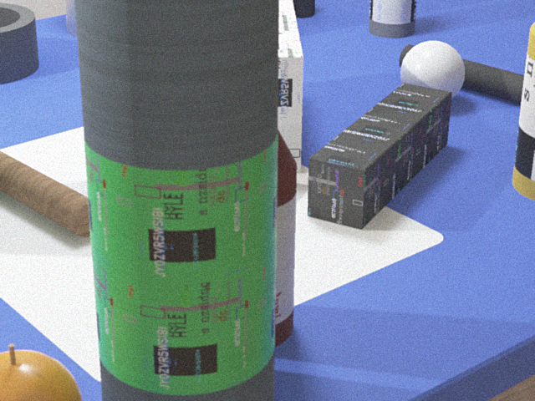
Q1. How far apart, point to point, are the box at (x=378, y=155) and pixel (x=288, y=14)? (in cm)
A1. I get 18.6 centimetres.

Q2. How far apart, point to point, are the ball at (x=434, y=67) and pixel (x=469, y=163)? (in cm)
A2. I get 11.2 centimetres.

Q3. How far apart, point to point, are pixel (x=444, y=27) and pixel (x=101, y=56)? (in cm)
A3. I get 76.1 centimetres.

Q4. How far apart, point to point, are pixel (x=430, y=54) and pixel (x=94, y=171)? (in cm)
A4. I get 50.4 centimetres.

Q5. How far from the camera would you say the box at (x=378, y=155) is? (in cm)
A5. Somewhere near 75.4 centimetres.

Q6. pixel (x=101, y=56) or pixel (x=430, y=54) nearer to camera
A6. The closer one is pixel (x=101, y=56).

